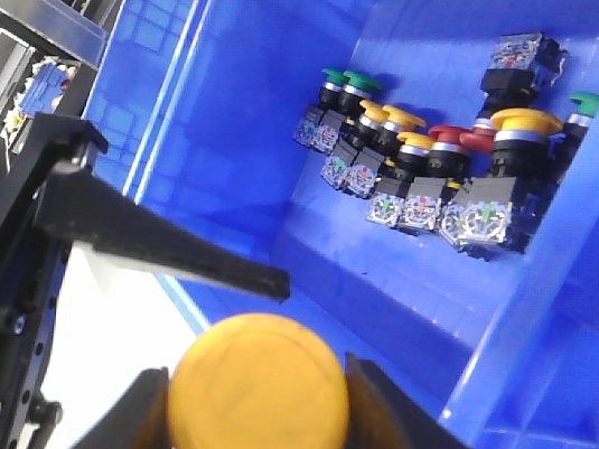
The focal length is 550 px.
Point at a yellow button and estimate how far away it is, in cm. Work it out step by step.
Pixel: (259, 391)
Edge pixels: (169, 408), (347, 408)
Span in the image = 347 - 169 = 178 px
Physical span ≈ 3.4 cm
Distance = focal length · physical span / span in the image = 550 · 3.4 / 178 = 10.5 cm
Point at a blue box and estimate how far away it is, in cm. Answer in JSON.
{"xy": [495, 345], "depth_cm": 17.6}
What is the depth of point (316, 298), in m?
0.53
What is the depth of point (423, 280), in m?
0.42
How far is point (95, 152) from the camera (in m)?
0.19
